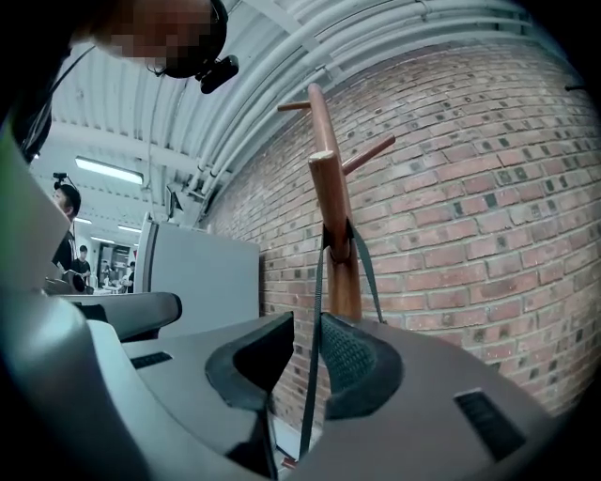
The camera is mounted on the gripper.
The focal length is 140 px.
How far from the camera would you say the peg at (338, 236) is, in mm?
Its depth is about 108 millimeters.
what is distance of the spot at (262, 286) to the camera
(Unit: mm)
Around 781 millimeters.
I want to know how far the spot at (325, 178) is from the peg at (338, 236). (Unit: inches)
I'd say 1.8 inches.
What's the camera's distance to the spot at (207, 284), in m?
That's 0.502 meters.
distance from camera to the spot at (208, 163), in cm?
Looks like 135.7 centimeters.
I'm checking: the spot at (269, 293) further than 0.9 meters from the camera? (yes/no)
No
